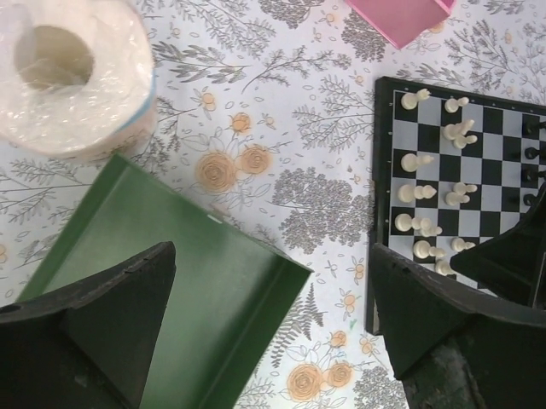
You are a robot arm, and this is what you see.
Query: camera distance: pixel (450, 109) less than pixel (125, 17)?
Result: no
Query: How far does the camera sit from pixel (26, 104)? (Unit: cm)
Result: roughly 18.2 cm
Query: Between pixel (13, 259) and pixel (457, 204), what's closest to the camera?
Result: pixel (13, 259)
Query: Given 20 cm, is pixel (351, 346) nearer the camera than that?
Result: no
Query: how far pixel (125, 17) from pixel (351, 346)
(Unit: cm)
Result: roughly 36.2 cm
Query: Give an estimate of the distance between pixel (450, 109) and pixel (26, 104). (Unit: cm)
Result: roughly 39.6 cm
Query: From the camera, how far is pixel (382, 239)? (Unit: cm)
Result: roughly 35.8 cm
